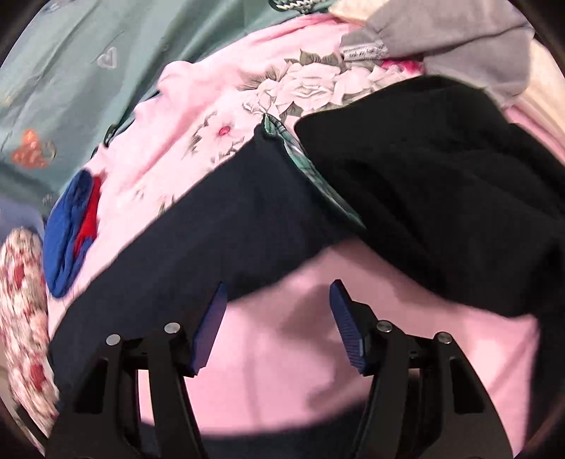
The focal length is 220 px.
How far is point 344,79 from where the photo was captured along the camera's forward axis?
0.202m

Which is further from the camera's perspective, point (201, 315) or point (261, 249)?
point (261, 249)

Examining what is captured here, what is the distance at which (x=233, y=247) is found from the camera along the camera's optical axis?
0.150 meters

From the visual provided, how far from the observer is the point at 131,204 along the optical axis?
9.09 inches

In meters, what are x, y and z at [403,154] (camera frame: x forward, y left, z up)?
(0.106, -0.072, 0.044)

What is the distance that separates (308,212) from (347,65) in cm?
22.1

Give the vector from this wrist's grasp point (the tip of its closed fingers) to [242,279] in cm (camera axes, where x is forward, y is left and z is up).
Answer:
(1.3, 2.6, 0.3)

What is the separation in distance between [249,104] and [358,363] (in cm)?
26.5

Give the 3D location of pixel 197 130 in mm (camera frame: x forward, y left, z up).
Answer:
(239, 104, 125)

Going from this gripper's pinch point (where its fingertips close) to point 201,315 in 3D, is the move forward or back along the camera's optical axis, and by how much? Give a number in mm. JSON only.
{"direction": "back", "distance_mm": 49}

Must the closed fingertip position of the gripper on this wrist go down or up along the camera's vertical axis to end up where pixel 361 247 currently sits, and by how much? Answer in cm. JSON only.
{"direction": "up", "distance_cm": 2.5}

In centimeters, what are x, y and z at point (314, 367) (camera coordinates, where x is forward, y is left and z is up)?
(10.6, -2.0, -7.9)

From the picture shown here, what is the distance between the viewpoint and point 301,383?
0.103 meters

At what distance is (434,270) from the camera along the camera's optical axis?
0.089 m

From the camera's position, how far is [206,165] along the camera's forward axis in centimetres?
20.9

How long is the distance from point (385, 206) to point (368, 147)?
0.038 metres

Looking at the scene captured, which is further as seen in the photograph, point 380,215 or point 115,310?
point 115,310

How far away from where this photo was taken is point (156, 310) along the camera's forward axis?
0.153 m

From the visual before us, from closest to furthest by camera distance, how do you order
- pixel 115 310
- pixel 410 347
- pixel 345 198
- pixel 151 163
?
pixel 410 347 < pixel 345 198 < pixel 115 310 < pixel 151 163

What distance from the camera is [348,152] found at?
0.388 feet

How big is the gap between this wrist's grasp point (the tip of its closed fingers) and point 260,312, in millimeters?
21

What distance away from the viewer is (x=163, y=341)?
60mm

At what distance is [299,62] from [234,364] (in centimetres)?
34.0

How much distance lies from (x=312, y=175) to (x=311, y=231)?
0.035 meters

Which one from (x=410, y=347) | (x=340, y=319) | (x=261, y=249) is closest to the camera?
(x=410, y=347)

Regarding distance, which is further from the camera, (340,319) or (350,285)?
(350,285)

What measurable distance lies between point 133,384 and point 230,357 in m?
0.083
